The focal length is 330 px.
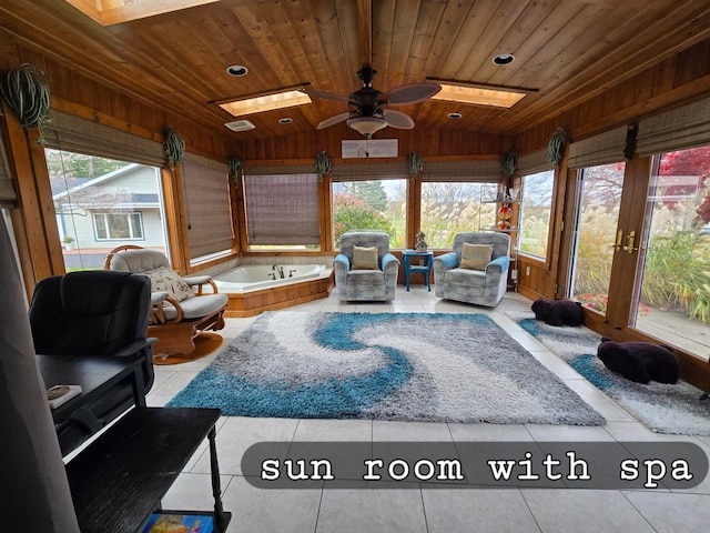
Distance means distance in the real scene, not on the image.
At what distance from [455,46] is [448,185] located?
292 centimetres

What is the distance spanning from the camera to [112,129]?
119 inches

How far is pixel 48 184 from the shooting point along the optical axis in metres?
2.48

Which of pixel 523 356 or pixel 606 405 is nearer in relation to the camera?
pixel 606 405

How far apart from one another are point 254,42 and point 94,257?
2319 mm

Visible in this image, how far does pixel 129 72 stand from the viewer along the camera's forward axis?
9.13 ft

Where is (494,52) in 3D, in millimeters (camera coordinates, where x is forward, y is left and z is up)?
(2766, -1152, 1767)

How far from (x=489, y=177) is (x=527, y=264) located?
1.52 meters

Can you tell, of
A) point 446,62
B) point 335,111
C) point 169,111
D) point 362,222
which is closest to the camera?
point 446,62

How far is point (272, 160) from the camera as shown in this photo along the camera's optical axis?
550 cm

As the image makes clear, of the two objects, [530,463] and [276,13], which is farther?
[276,13]

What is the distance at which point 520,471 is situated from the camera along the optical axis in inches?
67.8

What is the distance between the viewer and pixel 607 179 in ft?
11.1

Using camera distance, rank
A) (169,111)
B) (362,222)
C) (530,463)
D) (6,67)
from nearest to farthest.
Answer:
(530,463)
(6,67)
(169,111)
(362,222)

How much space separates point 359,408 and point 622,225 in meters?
2.91

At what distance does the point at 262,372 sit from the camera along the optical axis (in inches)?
106

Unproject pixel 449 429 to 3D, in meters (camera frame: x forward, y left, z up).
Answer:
(2.03, -0.58, -0.99)

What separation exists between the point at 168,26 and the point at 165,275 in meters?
1.99

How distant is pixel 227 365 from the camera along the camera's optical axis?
2.82 metres

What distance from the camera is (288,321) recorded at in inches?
152

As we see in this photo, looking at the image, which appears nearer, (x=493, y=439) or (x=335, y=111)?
(x=493, y=439)

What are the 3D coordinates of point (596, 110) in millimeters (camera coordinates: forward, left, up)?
(3416, -2465, 1593)

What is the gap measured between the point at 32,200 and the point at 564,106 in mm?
5044
